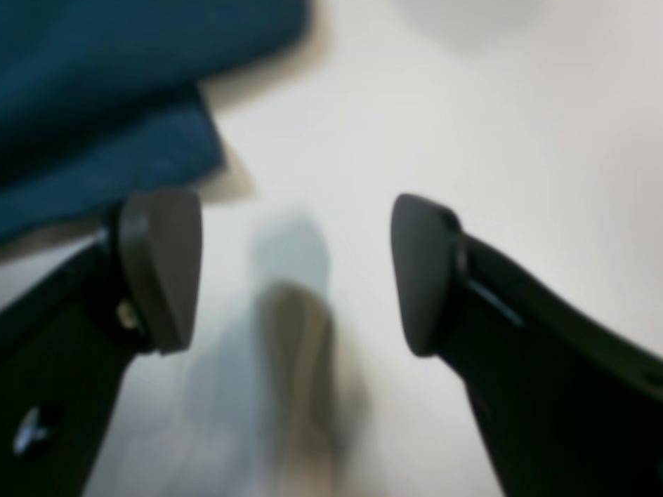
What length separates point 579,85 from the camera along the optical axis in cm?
17.5

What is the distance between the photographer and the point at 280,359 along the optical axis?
0.138 meters

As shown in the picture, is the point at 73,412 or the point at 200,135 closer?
the point at 73,412

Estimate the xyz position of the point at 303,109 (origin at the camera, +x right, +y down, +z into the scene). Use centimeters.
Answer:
(-1.2, -5.8, 15.9)

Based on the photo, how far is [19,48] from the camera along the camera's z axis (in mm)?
144

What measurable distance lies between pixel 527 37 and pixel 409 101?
6.3 cm

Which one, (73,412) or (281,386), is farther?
(281,386)

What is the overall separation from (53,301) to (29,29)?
0.500ft

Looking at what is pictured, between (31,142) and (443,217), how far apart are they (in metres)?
0.157

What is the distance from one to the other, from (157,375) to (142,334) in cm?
6.1

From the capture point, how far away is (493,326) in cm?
7.2

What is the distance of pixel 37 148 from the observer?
14.2cm

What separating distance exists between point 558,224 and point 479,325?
109 mm

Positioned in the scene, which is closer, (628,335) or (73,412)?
(73,412)

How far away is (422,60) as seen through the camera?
170 millimetres

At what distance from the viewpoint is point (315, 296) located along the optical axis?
0.144 metres

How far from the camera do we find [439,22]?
17.4 centimetres

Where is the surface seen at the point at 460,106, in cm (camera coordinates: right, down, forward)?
(5.3, -6.0, 16.7)

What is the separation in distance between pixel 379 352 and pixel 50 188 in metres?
0.140

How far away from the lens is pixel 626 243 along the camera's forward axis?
0.163 metres

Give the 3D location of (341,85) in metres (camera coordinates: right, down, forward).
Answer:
(0.004, -0.069, 0.163)
